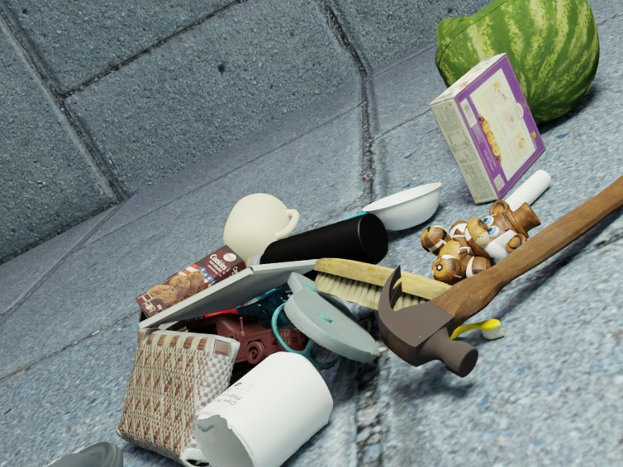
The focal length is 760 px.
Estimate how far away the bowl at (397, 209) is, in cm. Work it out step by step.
Opposite edges: (362, 209), (441, 184)
Real span across the view ≈ 11.0 cm
Apparent span = √((441 − 362)² + (209 − 184)²) = 83 px
Depth = focal length × real span ÷ apparent span = 760 × 11.0 ÷ 83 = 100.7 cm
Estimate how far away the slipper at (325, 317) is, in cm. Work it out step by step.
Opposite edges: (287, 281), (379, 355)
Real span across the view ≈ 11.9 cm
Apparent span = √((379 − 287)² + (355 − 281)²) = 118 px
Depth = focal length × real span ÷ apparent span = 760 × 11.9 ÷ 118 = 76.6 cm
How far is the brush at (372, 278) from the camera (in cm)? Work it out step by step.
Opposite edges: (316, 262), (450, 288)
Real span across the view ≈ 13.5 cm
Apparent span = √((450 − 316)² + (288 − 262)²) = 136 px
Depth = focal length × real span ÷ apparent span = 760 × 13.5 ÷ 136 = 75.4 cm
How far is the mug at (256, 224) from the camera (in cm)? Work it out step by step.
Opposite edges: (280, 200), (233, 251)
Real span across the view ≈ 10.7 cm
Apparent span = √((280 − 233)² + (251 − 200)²) = 69 px
Depth = focal length × real span ÷ apparent span = 760 × 10.7 ÷ 69 = 117.9 cm
